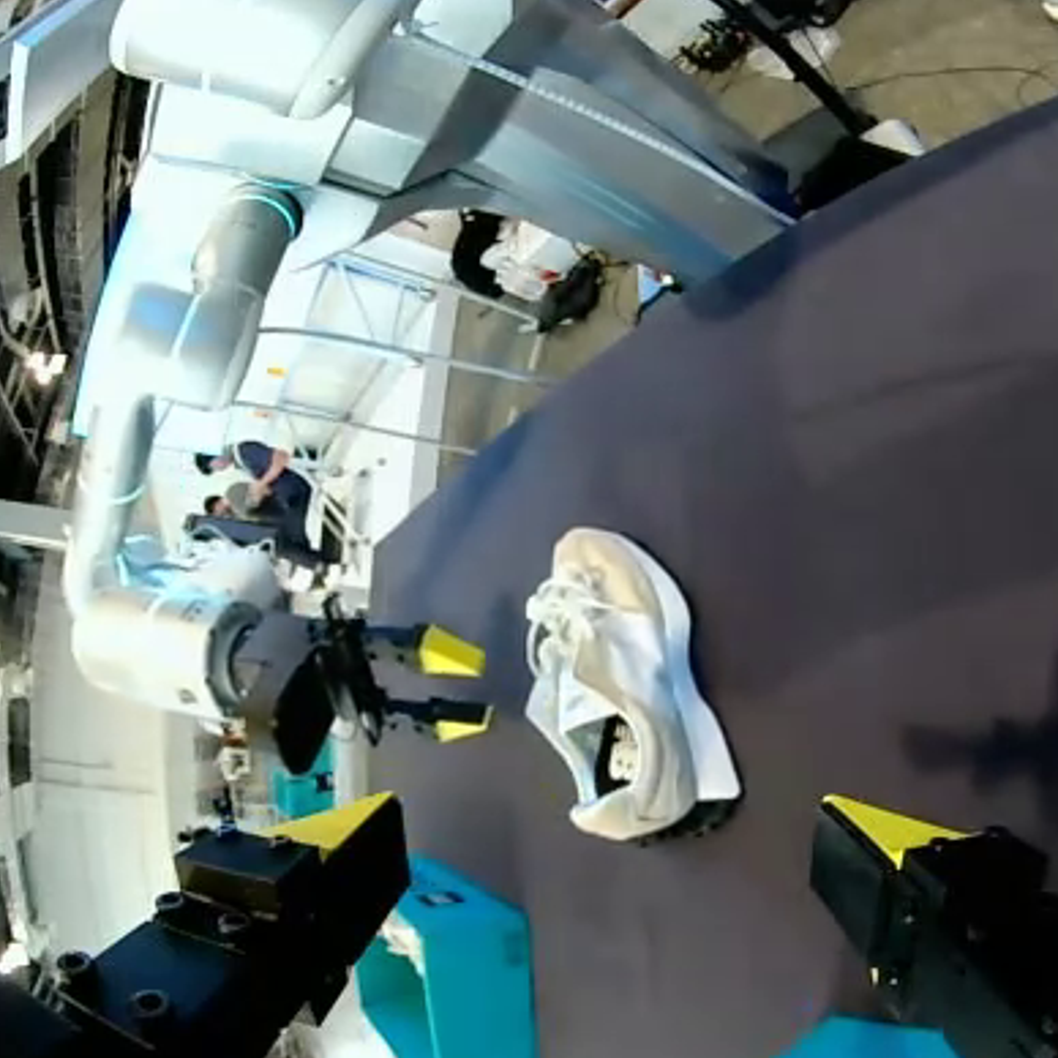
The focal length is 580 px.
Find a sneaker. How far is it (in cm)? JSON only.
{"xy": [620, 704], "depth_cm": 40.1}
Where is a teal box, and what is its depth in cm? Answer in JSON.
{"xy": [462, 1032], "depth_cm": 51.6}
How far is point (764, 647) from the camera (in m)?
0.42
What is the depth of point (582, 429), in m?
0.65
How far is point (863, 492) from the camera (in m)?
0.37
